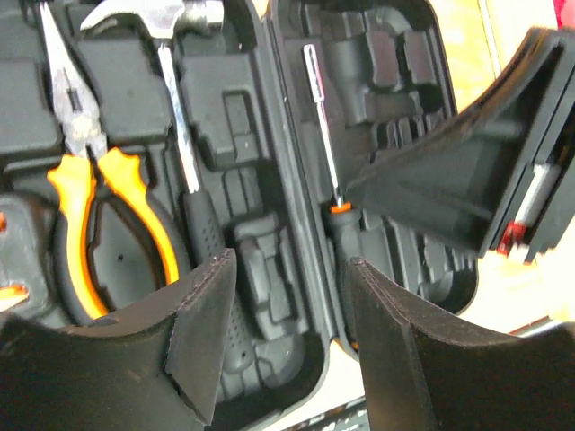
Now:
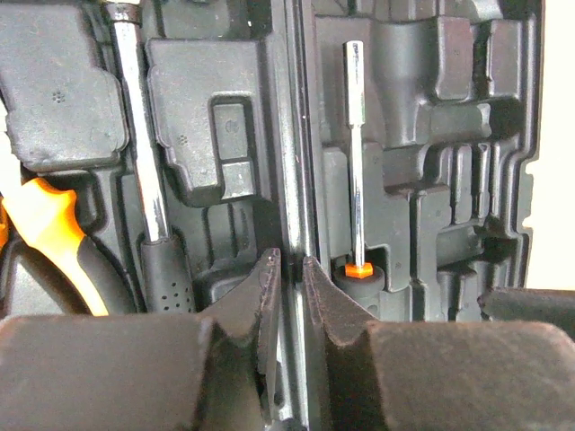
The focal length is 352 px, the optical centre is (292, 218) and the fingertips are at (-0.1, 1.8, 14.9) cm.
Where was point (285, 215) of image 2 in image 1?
[281, 168]
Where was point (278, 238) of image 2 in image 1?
[278, 186]
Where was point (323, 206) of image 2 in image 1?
[307, 162]
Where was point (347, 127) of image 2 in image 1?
[313, 104]
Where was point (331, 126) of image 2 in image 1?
[304, 110]
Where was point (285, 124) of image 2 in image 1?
[273, 104]
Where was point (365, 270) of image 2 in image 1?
[344, 207]
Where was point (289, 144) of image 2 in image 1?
[278, 117]
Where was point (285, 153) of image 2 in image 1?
[275, 124]
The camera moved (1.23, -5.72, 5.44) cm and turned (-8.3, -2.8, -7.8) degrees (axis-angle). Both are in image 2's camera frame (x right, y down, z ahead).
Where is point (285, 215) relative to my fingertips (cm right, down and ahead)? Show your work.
In image 1: (281, 168)
Lens distortion: small
Without the rotation = (281, 168) rotated by (8.3, 2.8, 7.8) degrees = (309, 115)
Parallax in y = 115 − 215 = -100 px
Pixels from centre = 115 − 218 = -103 px
Depth = (focal length × move down − pixels from centre × move ahead) ÷ parallax = (352 × (-5.72) − (-103) × 5.44) ÷ (-100) = (-2013.44 − (-560.32)) ÷ (-100) = -1453.12 ÷ (-100) = 14.5 cm
Right of the camera = (x − centre x) × depth ÷ focal length = (285 − 292) × 14.5 ÷ 352 = -0.3 cm
Down from the camera = (y − centre y) × depth ÷ focal length = (215 − 218) × 14.5 ÷ 352 = -0.1 cm
From the fingertips = (right, down, depth) − fingertips = (-0.3, -0.1, 14.5) − (-0.1, 1.8, 14.9) = (-0.2, -1.9, -0.4) cm
Would closing now pinch that exact spot? maybe
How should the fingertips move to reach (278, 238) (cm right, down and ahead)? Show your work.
In image 1: (278, 186)
Lens distortion: small
Without the rotation = (278, 186) rotated by (8.3, 2.8, 7.8) degrees = (303, 133)
Parallax in y = 133 − 238 = -105 px
Pixels from centre = 133 − 218 = -85 px
Depth = (focal length × move down − pixels from centre × move ahead) ÷ parallax = (352 × (-5.72) − (-85) × 5.44) ÷ (-105) = (-2013.44 − (-462.4)) ÷ (-105) = -1551.04 ÷ (-105) = 14.8 cm
Right of the camera = (x − centre x) × depth ÷ focal length = (278 − 292) × 14.8 ÷ 352 = -0.6 cm
Down from the camera = (y − centre y) × depth ÷ focal length = (238 − 218) × 14.8 ÷ 352 = 0.8 cm
From the fingertips = (right, down, depth) − fingertips = (-0.6, 0.8, 14.8) − (-0.1, 1.8, 14.9) = (-0.5, -1.0, -0.1) cm
Would closing now pinch that exact spot? maybe
